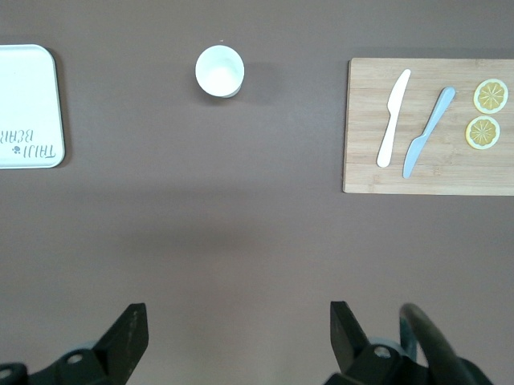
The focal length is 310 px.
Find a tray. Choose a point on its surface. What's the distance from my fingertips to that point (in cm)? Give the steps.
Where the fingertips would meet: pixel (238, 306), depth ≈ 16.4 cm
Tray: pixel (28, 104), depth ≈ 57.6 cm
Forward = object depth − fingertip depth = 57.6 − 16.4 = 41.2 cm
Right of the fingertips ≈ -42.0 cm
Down from the fingertips ≈ -22.7 cm
Distance = √(forward² + right² + down²) = √(41.2² + (-42.0)² + (-22.7)²) = 63.1 cm
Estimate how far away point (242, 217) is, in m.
0.597
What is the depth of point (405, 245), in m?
0.596
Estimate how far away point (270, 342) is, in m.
0.632
